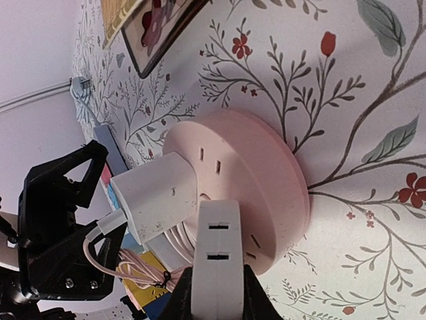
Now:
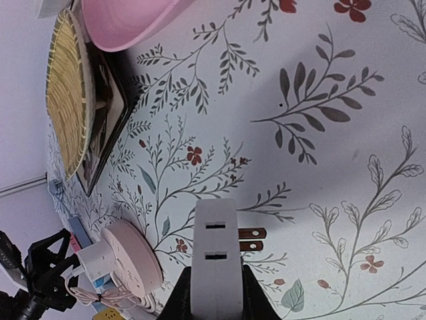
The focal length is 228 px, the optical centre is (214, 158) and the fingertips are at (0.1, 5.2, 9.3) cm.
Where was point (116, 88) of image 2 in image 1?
out of view
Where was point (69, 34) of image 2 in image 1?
out of view
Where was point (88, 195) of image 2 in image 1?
[144, 75]
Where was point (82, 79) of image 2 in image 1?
out of view
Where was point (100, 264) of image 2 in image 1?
[165, 206]
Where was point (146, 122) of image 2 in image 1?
out of view
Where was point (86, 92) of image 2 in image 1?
out of view
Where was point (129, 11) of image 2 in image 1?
out of view
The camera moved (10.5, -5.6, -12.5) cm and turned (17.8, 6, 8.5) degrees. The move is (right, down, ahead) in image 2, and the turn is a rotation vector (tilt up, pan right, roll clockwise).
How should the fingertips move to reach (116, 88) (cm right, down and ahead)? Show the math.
Match in image 1: out of view, so can't triangulate
Depth ≈ 16.7 cm
Right of the camera ≈ -7.9 cm
Down from the camera ≈ -5.7 cm
From the fingertips = (right, down, depth) - fingertips = (-7.9, -5.7, 16.7) - (0.1, 5.2, 9.3) = (-8.0, -10.9, 7.4) cm
Between the fingers? no
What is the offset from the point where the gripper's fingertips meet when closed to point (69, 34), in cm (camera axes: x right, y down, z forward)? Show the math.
Match in image 1: out of view, so can't triangulate
Depth ≈ 19.1 cm
Right of the camera ≈ -16.0 cm
Down from the camera ≈ -13.8 cm
From the fingertips = (right, down, depth) - fingertips = (-16.0, -13.8, 19.1) - (0.1, 5.2, 9.3) = (-16.1, -19.0, 9.8) cm
Between the fingers? no
